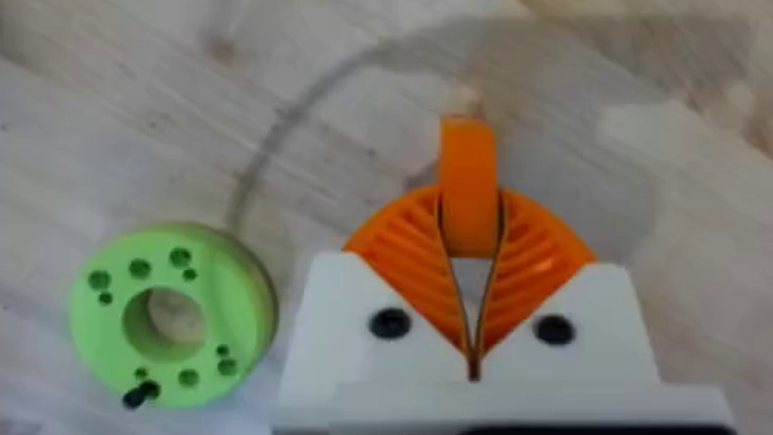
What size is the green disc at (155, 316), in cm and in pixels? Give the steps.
Physical size ~ 9.1 cm
Edges: (70, 316), (275, 316)
Size in pixels = 275 - 70 = 205 px
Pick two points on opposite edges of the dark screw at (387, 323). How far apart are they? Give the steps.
Physical size ~ 1.0 cm
Edges: (369, 323), (411, 323)
Size in pixels = 411 - 369 = 42 px
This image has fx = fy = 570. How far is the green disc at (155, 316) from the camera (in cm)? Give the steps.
Distance = focal length * physical size / size in pixels = 570 * 9.1 / 205 = 25.3 cm
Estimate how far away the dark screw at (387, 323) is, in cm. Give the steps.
Distance = focal length * physical size / size in pixels = 570 * 1.0 / 42 = 13.6 cm
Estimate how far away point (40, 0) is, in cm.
25.1
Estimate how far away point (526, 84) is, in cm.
26.6
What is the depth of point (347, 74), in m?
0.262
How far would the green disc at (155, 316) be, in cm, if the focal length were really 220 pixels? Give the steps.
Distance = focal length * physical size / size in pixels = 220 * 9.1 / 205 = 9.8 cm
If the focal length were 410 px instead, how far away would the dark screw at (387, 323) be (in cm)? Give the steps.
Distance = focal length * physical size / size in pixels = 410 * 1.0 / 42 = 9.8 cm
